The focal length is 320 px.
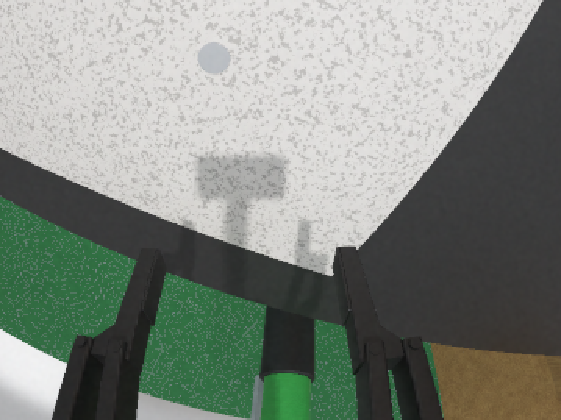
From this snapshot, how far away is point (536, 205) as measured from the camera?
245 millimetres

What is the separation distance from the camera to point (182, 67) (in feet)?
0.601

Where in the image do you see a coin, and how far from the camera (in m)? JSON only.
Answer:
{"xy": [214, 58], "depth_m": 0.177}

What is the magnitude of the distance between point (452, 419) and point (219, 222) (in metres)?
1.260

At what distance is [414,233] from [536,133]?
0.138 m

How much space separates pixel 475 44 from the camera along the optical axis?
0.160m

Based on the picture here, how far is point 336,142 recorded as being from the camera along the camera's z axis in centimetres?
21.6

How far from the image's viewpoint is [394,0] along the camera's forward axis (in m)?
0.150

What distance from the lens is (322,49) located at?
0.173m

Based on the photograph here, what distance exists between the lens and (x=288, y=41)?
17.1 centimetres

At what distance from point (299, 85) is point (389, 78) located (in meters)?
0.057

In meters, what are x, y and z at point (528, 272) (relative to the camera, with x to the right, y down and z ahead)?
(0.306, 0.083, 0.315)

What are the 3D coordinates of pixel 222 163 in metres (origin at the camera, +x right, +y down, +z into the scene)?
(-0.042, -0.034, 0.231)

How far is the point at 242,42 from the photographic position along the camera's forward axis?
172mm
